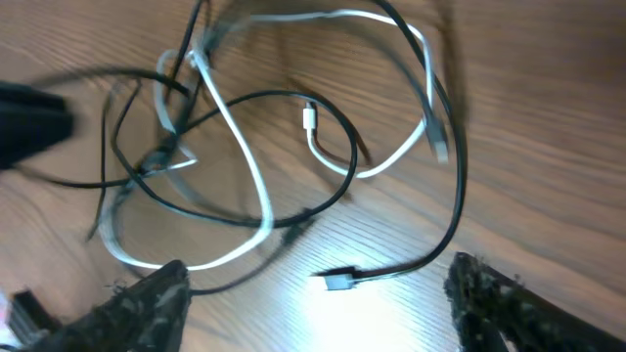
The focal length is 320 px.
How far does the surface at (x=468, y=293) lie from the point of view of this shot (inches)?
3.4in
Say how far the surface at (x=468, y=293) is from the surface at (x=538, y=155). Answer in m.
0.161m
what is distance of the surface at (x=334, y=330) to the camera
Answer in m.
0.272m
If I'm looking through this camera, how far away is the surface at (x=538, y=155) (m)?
0.201m
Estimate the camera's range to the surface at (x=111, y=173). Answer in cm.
43.0cm
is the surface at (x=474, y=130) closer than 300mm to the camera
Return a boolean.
true
